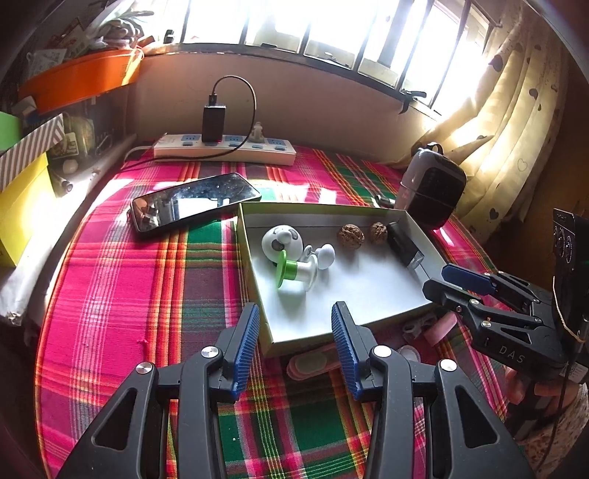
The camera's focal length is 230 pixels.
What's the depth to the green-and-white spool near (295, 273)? It's roughly 19.1 cm from the lens.
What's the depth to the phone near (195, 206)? It's roughly 23.8 cm from the lens.
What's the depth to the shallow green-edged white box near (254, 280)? It's roughly 16.1 cm from the lens.
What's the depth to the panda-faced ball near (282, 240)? It's roughly 21.7 cm from the lens.
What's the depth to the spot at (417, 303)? It's roughly 23.2 cm from the lens.
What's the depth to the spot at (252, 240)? It's roughly 23.4 cm from the lens.
